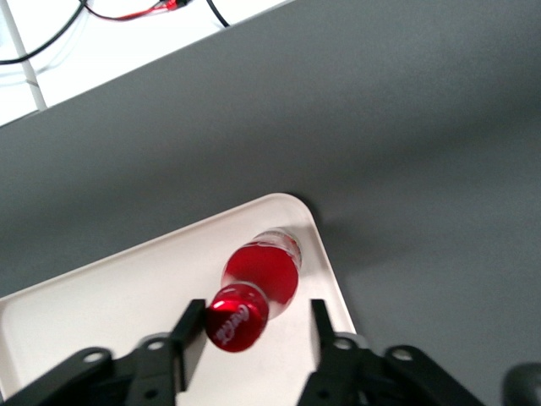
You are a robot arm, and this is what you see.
Where in the image do you see the pale beige rectangular tray, and how far from the camera (in cm)?
x=101, y=296, 33.7 cm
Where along the depth axis is the point at x=434, y=100, counting from the camera in cm?
31.2
distance from camera to the point at x=367, y=249 in cm?
31.5
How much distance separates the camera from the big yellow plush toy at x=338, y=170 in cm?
not found
